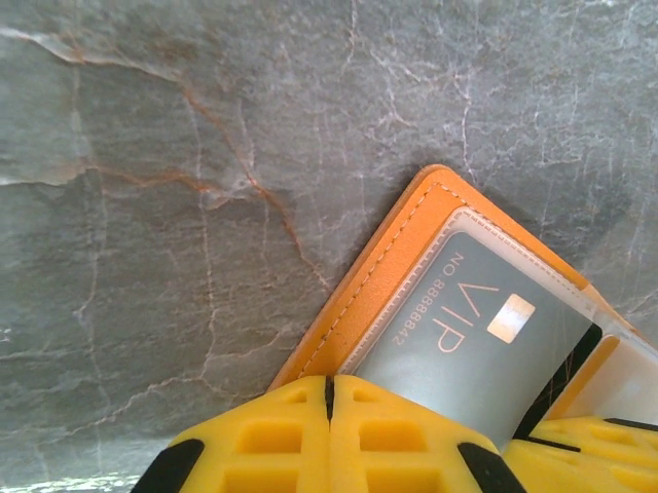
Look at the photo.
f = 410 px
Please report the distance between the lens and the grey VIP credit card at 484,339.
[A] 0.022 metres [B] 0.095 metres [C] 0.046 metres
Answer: [B] 0.095 metres
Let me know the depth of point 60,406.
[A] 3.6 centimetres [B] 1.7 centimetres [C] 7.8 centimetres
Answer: [C] 7.8 centimetres
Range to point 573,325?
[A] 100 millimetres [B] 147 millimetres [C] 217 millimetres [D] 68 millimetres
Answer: [A] 100 millimetres
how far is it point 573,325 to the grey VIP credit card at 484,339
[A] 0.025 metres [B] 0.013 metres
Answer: [A] 0.025 metres
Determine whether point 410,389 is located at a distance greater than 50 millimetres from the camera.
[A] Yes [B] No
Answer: [A] Yes
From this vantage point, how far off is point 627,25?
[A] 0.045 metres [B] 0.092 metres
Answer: [B] 0.092 metres
